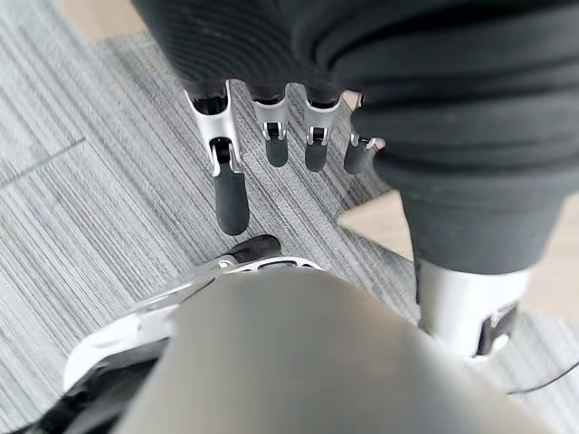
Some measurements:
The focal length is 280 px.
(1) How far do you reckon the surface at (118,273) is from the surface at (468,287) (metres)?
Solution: 0.627 m.
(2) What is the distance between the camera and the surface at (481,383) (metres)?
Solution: 0.072 m.
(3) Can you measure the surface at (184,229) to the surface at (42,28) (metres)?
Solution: 0.478 m.
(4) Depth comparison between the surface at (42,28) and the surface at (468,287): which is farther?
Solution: The surface at (42,28).
